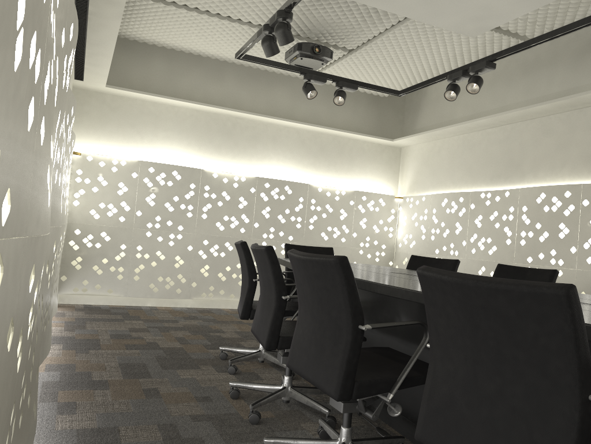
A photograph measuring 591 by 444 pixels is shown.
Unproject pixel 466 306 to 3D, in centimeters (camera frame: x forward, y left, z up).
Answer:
(116, -39, -19)

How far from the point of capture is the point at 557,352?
3.28 feet

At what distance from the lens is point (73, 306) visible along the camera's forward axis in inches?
185

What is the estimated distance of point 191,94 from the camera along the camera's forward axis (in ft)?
17.2

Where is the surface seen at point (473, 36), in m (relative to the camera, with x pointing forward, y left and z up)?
(3.20, -1.11, 1.16)

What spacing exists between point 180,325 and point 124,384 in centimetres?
171

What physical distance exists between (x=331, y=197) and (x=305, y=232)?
514 mm

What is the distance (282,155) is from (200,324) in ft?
7.05

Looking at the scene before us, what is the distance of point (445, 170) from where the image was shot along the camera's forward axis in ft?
17.9

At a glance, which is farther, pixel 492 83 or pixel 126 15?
pixel 492 83

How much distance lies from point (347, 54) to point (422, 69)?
0.75 m

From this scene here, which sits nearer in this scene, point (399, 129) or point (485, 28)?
point (485, 28)

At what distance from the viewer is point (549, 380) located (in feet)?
3.35

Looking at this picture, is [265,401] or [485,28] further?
[485,28]

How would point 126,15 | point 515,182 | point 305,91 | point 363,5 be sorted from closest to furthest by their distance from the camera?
point 363,5
point 305,91
point 126,15
point 515,182

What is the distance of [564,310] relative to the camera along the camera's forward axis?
97 centimetres

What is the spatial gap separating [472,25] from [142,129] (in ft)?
10.7

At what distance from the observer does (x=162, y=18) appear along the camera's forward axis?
4.21m

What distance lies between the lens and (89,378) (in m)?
2.58

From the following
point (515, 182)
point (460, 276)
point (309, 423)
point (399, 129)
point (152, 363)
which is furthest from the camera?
point (399, 129)

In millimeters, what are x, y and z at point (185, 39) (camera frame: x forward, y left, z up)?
(4625, 993, 1645)

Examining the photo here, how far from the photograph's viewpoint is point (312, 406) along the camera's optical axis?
2.27m

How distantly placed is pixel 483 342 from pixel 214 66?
476cm
